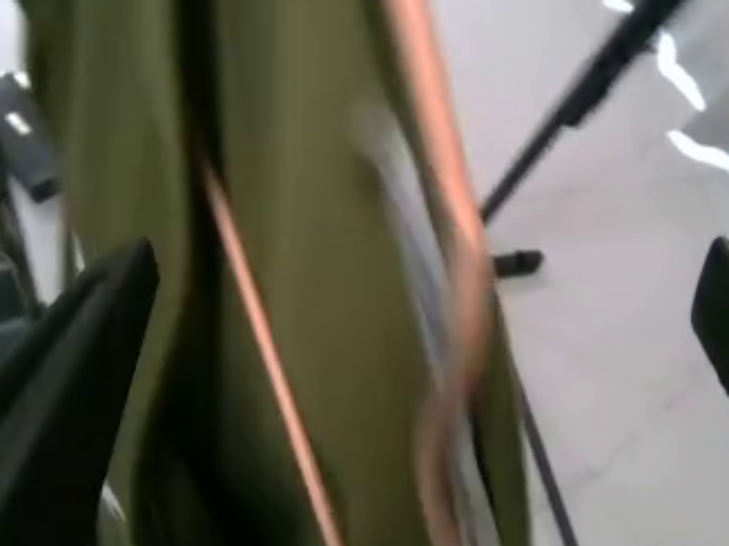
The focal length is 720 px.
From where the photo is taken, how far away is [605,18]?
161.7 centimetres

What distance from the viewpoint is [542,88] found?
1.48 m

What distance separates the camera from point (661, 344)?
1.29 m

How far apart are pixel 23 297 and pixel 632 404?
3.553ft

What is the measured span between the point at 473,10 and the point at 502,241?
545 millimetres

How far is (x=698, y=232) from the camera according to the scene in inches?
55.88

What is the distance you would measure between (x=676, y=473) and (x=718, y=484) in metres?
0.08

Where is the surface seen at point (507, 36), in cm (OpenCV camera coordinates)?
(30.0, -49.6, 152.1)

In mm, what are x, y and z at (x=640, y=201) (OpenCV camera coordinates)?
(545, -141, 1422)

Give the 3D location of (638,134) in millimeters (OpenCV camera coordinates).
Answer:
(569, -287, 1496)

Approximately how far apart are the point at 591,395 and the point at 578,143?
52.2 centimetres

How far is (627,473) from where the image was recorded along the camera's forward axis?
117.1cm

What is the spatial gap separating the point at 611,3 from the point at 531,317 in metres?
0.84

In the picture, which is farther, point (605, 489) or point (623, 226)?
point (623, 226)

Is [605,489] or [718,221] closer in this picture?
[605,489]

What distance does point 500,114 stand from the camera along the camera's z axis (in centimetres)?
142.6

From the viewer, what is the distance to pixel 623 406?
1.22m

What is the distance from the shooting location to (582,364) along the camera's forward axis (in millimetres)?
1236

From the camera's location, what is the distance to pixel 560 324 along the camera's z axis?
125.7 centimetres

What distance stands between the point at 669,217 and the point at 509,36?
0.50 m

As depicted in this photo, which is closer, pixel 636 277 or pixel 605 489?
pixel 605 489
